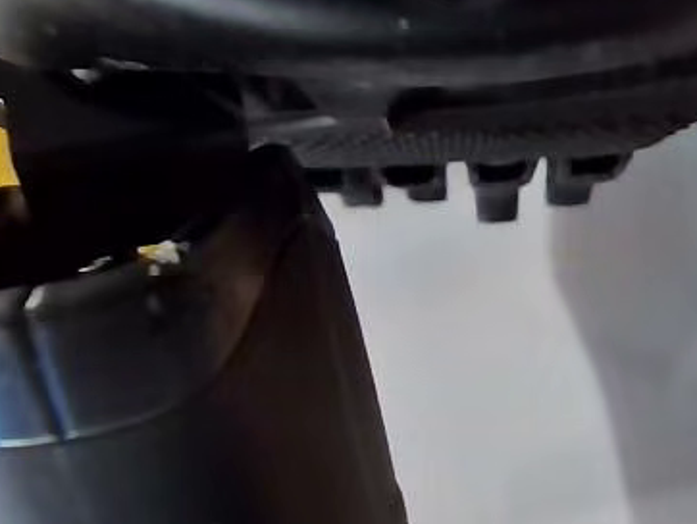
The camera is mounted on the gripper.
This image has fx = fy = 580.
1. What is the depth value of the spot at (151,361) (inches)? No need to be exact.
The spot at (151,361) sits about 2 in away.
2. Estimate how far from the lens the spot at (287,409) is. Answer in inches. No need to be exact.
I'd say 3 in.
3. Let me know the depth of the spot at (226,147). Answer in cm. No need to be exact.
It's roughly 7 cm from the lens.
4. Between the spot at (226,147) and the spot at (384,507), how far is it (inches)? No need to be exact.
They're about 2 in apart.
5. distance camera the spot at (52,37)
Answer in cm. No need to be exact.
Estimated at 6 cm.
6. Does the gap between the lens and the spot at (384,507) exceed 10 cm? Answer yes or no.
No.
